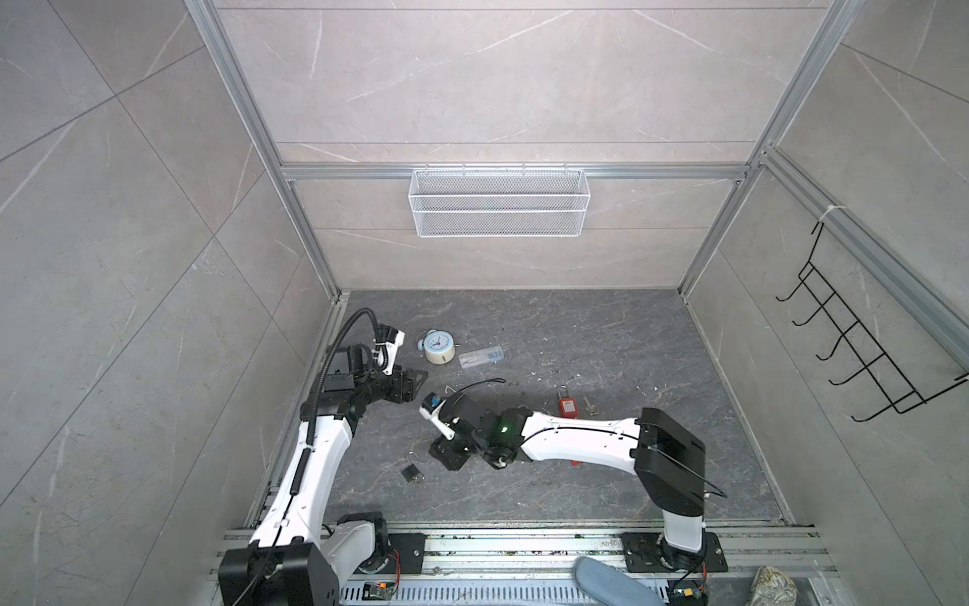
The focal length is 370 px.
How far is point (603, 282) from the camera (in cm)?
125.8
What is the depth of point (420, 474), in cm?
85.6
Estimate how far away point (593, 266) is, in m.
1.207
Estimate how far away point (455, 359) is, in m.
1.052
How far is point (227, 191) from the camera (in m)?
0.785
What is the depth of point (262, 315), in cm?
91.8
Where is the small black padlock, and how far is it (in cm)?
(411, 472), 85.9 cm
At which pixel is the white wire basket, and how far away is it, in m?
(441, 211), 1.012 m
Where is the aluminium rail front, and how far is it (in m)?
(465, 548), 1.079 m
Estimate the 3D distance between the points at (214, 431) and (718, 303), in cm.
132.4
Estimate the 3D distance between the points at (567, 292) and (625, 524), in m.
0.693
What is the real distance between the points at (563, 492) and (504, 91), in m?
0.901
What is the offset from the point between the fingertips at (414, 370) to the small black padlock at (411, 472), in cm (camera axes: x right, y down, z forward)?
-1.6, 24.3, 4.1
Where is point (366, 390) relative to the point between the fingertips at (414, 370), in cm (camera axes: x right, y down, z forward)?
-5.2, 1.5, -15.6
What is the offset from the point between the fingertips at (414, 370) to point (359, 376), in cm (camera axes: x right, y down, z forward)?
-6.3, -1.0, -16.2
